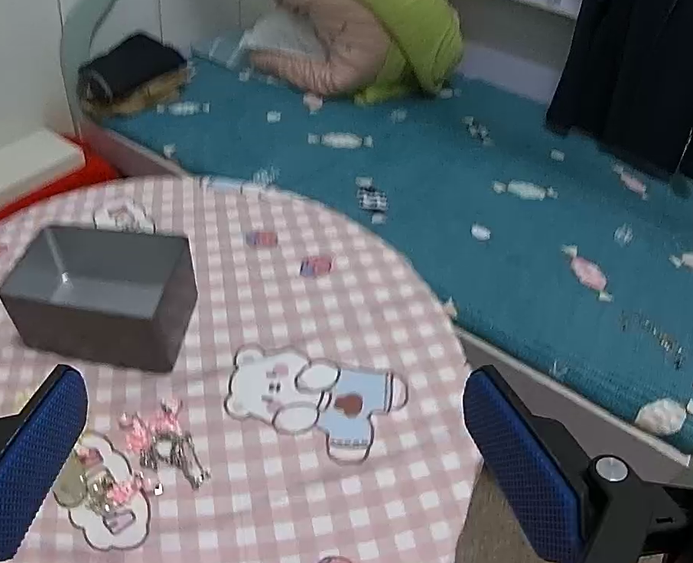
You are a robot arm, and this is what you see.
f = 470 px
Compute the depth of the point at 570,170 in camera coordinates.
I'd say 47.8 in.

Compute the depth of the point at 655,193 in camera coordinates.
I'd say 46.1 in.

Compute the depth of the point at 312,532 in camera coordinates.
I'd say 10.7 in.

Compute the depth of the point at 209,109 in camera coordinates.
I'd say 51.8 in.

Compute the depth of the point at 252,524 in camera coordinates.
I'd say 10.6 in.

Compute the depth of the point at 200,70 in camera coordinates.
I'd say 61.9 in.

